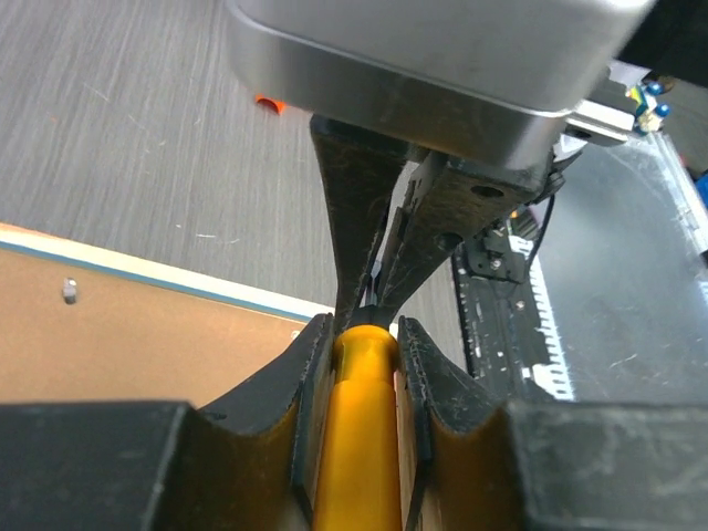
**Can you see whether point <615, 415> or point <126, 93> is farther from the camera? Return JSON.**
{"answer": "point <126, 93>"}

**Need depth of point <430, 362> from the camera. Answer in mm. Return JSON.**
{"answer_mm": 102}

**distance camera point <358, 279>
Answer in mm. Return JSON.**
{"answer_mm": 163}

**Give me the depth of point <247, 351>. Answer in mm. Return JSON.**
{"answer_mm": 392}

**Taking depth into account, what's the distance between point <615, 415> and point <126, 93>? Answer in mm. Return JSON.**
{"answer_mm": 545}

**What's the z-distance of point <237, 111> from the camera? Answer in mm. Return JSON.**
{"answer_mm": 533}

**Tell me how far into the scene point <166, 487> sits, measured from the camera. Answer in mm. Return JSON.**
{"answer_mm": 37}

**What distance separates point <237, 111> from point <430, 362>? Answer in mm. Return JSON.**
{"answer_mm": 493}

